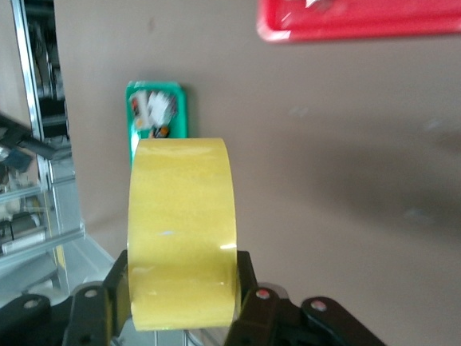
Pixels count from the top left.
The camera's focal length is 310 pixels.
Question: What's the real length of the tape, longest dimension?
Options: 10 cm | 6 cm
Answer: 10 cm

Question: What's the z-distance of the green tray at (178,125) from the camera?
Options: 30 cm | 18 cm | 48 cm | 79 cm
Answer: 79 cm

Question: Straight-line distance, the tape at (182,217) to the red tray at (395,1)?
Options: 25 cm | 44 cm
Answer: 44 cm

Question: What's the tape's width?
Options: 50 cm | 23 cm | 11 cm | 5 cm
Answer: 5 cm

